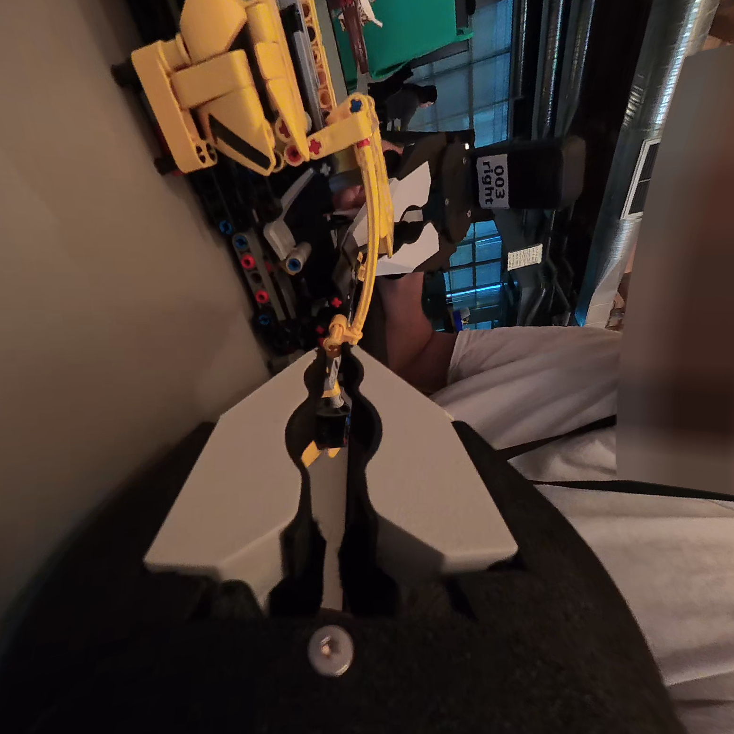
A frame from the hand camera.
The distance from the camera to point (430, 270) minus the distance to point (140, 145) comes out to 19.1 centimeters.
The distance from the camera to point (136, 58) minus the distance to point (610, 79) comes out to -404.5 centimeters.
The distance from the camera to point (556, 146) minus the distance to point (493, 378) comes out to -22.9 centimeters.
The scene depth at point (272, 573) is 6.7 centimeters.
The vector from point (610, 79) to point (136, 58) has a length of 547.9 centimeters.
